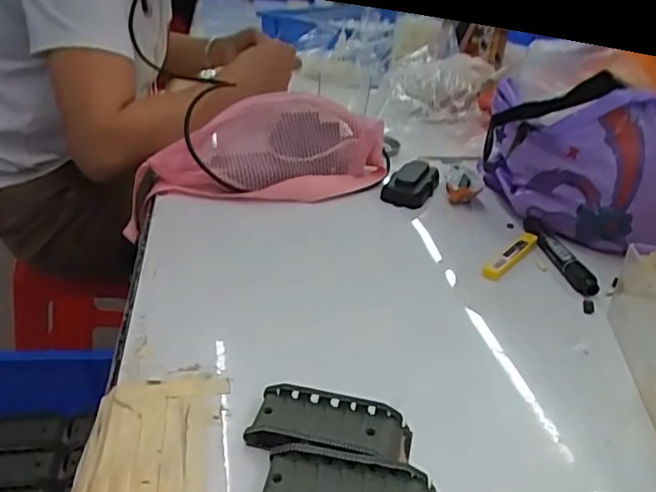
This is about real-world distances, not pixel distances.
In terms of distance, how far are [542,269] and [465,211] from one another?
0.478 feet

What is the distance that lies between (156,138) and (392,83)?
16.08 inches

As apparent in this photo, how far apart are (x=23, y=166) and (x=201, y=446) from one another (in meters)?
0.694

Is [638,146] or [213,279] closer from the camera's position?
[638,146]

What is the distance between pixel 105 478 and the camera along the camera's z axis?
1.074ft

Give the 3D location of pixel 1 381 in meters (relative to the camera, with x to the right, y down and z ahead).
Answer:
(-0.359, 0.149, 0.648)

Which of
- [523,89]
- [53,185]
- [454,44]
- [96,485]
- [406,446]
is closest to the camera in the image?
[96,485]

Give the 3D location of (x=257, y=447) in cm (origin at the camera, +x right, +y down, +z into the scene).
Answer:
(-4.3, 12.3, 36.0)

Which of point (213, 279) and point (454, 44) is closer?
point (213, 279)

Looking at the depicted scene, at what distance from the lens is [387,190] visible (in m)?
0.694

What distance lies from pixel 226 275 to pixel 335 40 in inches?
28.77

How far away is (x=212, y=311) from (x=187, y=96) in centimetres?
27.7

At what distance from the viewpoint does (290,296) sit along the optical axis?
0.754 m

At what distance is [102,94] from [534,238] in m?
0.505

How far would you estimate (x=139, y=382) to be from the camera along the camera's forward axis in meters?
0.404

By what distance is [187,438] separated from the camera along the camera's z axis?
362 millimetres

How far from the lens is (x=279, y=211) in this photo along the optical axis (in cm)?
66.9

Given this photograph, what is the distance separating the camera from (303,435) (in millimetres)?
348

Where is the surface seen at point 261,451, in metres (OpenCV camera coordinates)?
(-0.041, 0.125, 0.359)

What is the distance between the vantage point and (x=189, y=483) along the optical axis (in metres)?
0.330

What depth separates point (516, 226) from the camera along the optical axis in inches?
26.21

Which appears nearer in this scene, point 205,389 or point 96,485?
point 96,485

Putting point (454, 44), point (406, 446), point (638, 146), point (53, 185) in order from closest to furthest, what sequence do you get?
point (406, 446) < point (638, 146) < point (53, 185) < point (454, 44)
